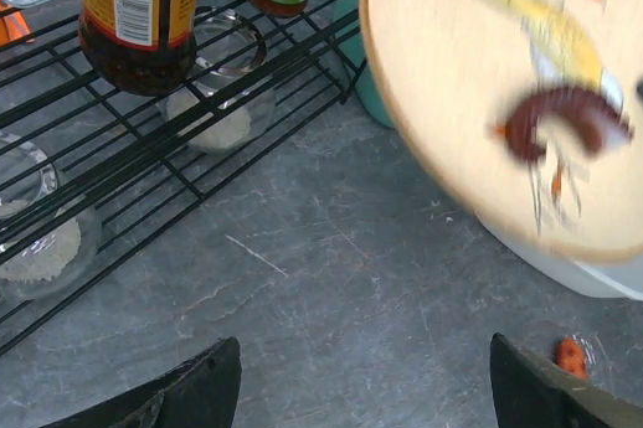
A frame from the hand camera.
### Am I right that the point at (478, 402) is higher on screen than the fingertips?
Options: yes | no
no

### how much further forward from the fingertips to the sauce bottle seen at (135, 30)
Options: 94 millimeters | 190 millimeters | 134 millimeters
190 millimeters

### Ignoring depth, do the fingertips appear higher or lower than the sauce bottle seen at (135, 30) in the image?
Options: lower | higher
lower

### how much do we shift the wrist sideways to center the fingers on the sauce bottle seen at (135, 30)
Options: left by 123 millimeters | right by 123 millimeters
left by 123 millimeters

